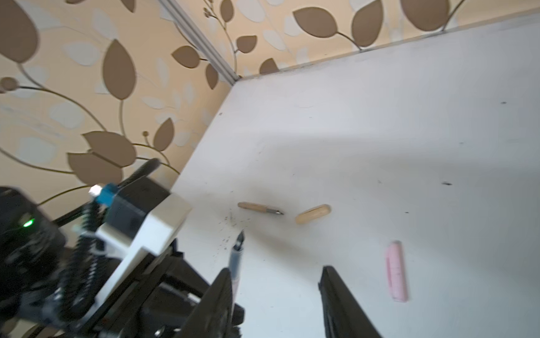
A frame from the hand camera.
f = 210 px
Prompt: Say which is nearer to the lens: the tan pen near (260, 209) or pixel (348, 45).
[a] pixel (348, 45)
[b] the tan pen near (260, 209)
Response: [b]

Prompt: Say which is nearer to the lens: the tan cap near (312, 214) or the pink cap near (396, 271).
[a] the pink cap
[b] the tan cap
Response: [a]

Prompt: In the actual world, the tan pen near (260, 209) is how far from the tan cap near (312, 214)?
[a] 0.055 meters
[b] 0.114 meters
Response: [b]

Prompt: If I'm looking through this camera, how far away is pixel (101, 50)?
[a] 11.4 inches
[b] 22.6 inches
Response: [b]

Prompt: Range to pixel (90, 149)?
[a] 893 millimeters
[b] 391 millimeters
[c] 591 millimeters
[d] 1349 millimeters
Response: [c]

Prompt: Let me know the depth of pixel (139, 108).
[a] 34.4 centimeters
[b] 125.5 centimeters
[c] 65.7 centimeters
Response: [c]

